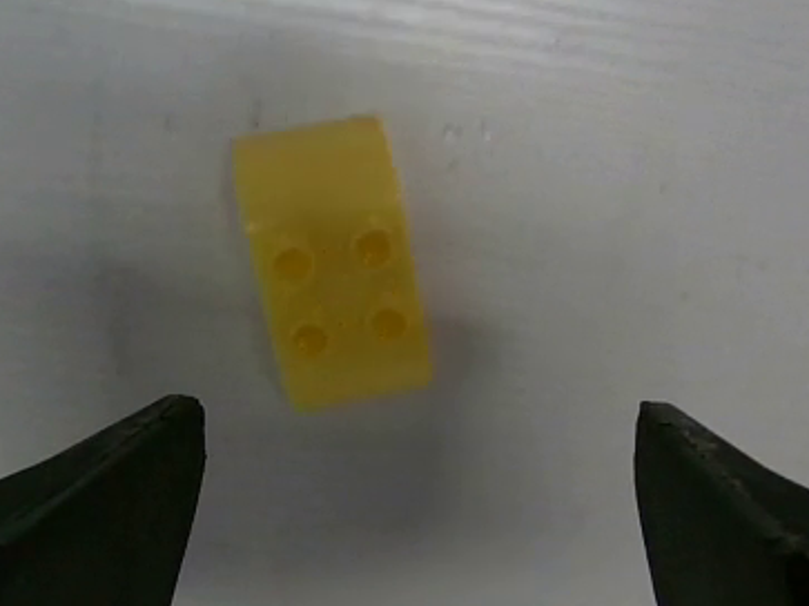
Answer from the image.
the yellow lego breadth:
1.2 in
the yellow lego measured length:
2.3 in
